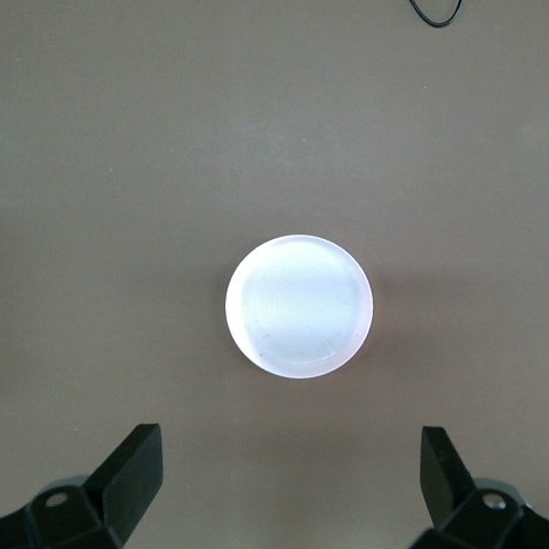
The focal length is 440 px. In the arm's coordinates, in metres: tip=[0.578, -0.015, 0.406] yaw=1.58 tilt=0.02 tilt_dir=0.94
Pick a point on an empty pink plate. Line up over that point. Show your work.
Empty pink plate: pixel (299, 305)
Going straight down, the gripper lands at: (309, 283)
Error right in the picture ≈ -0.014 m
Error up in the picture ≈ -0.029 m
Picture right, in the arm's axes = (cos(yaw), sin(yaw)) = (cos(1.58), sin(1.58)) = (-0.009, 1.000)
Picture up, in the arm's axes = (-sin(yaw), cos(yaw)) = (-1.000, -0.009)
Move = error right * picture right + error up * picture up = -0.014 * (-0.009, 1.000) + (-0.029) * (-1.000, -0.009) = (0.029, -0.014) m
Goal = tip + move = (0.578, -0.015) + (0.029, -0.014) = (0.607, -0.029) m
Distance to move = sqrt(0.029^2 + (-0.014)^2) = 0.032 m
Lined up already (within 0.02 m)? 0.032 >= 0.02, so no
